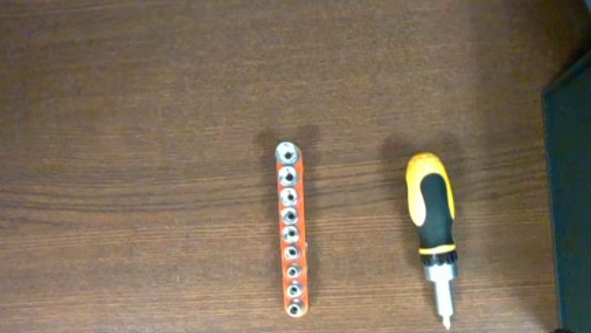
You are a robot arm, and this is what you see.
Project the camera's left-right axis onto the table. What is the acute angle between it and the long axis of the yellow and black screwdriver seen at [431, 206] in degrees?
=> approx. 78 deg
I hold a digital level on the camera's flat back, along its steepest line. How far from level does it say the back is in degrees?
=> approx. 12 deg
